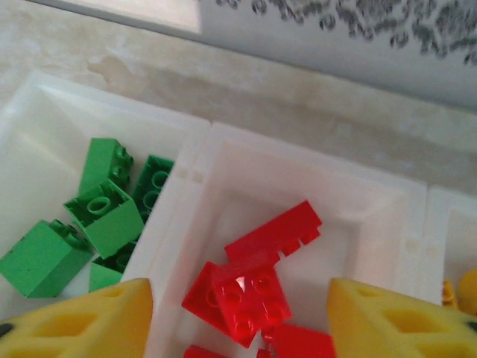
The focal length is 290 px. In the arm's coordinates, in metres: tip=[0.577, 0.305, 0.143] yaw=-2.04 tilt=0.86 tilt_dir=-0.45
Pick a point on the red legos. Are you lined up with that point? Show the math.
Red legos: at (250, 294)
Going straight down, the gripper lands at: (242, 300)
Error right in the picture ≈ 0.003 m
Error up in the picture ≈ 0.003 m
Picture right, in the arm's axes = (cos(yaw), sin(yaw)) = (cos(-2.04), sin(-2.04)) = (-0.452, -0.892)
Picture up, in the arm's axes = (-sin(yaw), cos(yaw)) = (0.892, -0.452)
Move = error right × picture right + error up × picture up = 0.003 × (-0.452, -0.892) + 0.003 × (0.892, -0.452) = (0.001, -0.004) m
Target = tip + move = (0.577, 0.305) + (0.001, -0.004) = (0.578, 0.301) m
Length of the move = √(0.001² + (-0.004)²) = 0.004 m
Lined up (within 0.02 m)? 0.004 < 0.02, so yes
